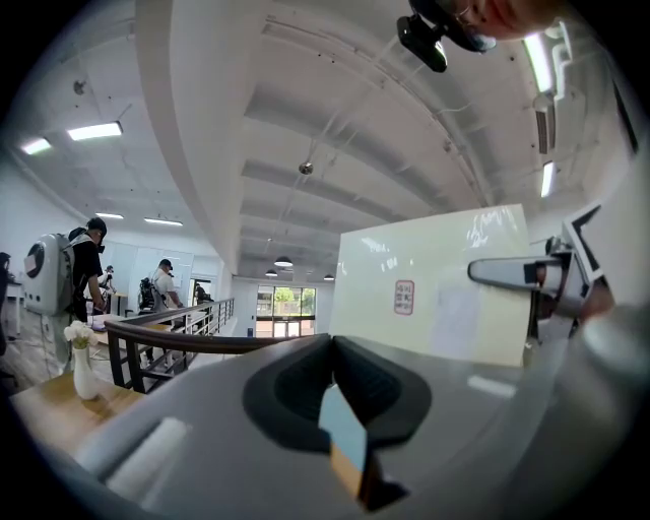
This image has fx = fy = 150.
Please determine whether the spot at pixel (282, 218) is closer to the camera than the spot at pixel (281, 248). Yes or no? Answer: Yes.
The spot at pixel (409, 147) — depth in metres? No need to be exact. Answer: 2.1 m.
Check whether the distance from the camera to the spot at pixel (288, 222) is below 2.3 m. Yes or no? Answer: No.
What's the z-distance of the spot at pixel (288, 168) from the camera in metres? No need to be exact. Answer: 2.8 m.
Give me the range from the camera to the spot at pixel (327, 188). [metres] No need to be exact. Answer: 3.5 m.
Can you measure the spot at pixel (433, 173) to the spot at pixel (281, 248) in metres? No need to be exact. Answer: 5.8 m.
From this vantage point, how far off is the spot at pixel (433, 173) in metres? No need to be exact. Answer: 2.6 m.
